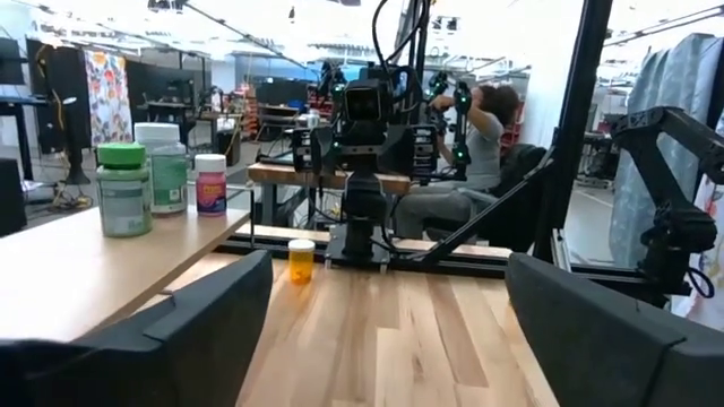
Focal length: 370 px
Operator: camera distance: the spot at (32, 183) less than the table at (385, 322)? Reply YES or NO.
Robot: NO
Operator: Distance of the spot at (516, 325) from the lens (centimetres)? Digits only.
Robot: 57.7
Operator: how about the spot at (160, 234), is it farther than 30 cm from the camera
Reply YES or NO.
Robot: YES
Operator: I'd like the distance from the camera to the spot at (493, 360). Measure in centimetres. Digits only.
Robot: 48.8
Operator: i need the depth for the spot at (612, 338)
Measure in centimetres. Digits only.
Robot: 6.8
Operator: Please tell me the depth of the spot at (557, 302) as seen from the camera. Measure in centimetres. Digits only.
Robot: 8.3
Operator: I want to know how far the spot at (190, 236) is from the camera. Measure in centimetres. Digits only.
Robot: 42.2
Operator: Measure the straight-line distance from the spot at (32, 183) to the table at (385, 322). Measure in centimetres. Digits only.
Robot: 410.3
